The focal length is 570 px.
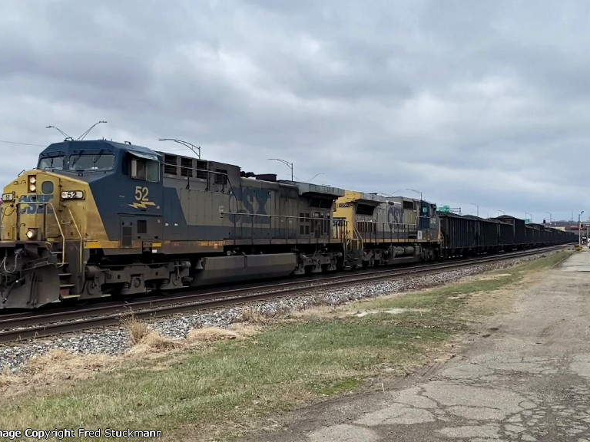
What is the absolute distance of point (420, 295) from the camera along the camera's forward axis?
16917mm

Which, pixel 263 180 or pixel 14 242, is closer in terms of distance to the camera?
pixel 14 242

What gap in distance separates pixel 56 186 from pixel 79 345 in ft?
17.8

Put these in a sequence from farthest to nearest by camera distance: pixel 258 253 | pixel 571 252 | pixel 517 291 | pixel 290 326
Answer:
1. pixel 571 252
2. pixel 258 253
3. pixel 517 291
4. pixel 290 326

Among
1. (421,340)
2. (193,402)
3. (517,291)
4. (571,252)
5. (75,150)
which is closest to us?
(193,402)

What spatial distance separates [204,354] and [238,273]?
417 inches

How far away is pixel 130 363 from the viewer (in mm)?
7710

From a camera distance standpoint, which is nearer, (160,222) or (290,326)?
(290,326)

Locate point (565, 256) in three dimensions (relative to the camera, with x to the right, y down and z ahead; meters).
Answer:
(20.88, 2.77, 45.61)

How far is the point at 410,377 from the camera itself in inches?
263

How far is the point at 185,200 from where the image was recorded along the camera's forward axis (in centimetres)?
1650

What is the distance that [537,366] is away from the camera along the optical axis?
7.29 meters

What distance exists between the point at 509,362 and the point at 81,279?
948 cm

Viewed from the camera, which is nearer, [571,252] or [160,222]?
[160,222]

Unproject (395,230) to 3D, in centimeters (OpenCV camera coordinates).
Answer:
(540, 52, 3127)

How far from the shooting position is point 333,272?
26.8 m

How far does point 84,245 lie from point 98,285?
115 centimetres

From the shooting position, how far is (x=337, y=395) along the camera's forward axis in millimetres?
5894

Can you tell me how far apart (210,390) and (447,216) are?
35.0 metres

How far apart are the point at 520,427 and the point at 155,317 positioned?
865 centimetres

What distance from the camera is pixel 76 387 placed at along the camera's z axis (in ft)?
20.9

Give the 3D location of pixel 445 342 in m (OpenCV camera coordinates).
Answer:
(2.32, 1.88, 8.94)

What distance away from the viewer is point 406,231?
1290 inches
